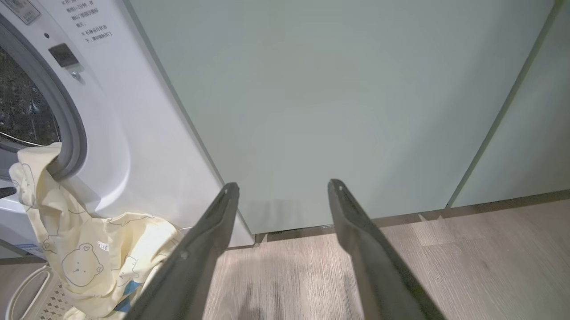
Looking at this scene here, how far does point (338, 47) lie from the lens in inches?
8.78

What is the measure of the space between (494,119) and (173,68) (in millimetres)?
421

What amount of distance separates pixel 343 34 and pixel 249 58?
97 millimetres

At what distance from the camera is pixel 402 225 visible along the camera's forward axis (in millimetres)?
524

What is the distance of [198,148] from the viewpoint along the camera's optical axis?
305mm

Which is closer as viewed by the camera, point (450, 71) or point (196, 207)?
point (450, 71)

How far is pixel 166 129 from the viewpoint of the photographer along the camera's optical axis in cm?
27.7

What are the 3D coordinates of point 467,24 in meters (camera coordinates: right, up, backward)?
(0.187, 0.138, -0.211)

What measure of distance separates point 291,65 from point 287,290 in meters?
0.440

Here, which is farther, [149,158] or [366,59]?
[149,158]

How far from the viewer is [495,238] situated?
462mm

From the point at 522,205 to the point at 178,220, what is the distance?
0.788m

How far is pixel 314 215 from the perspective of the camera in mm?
439

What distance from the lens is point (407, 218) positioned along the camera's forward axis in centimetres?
53.4

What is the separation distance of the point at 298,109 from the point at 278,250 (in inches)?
15.00

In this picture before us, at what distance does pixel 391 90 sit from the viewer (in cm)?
26.0

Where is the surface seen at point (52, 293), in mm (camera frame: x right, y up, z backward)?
(-485, -281, -422)

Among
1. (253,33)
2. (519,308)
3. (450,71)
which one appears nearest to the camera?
(253,33)

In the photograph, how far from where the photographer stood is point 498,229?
1.553 feet

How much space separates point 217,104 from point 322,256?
0.410m

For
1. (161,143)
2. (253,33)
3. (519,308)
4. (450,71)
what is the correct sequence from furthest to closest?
(519,308)
(161,143)
(450,71)
(253,33)

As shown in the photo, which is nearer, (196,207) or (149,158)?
(149,158)

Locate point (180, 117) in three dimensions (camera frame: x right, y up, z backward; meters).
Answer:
(-0.128, 0.052, -0.268)
